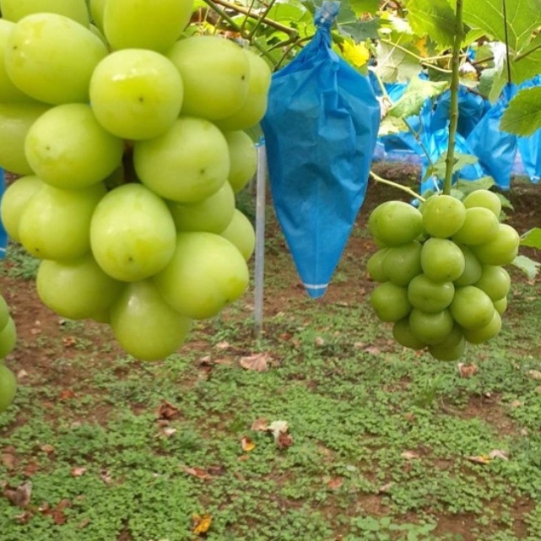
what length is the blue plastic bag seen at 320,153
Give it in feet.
1.1 ft.
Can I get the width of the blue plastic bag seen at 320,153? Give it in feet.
0.4 ft.
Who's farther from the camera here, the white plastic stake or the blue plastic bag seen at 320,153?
The white plastic stake.
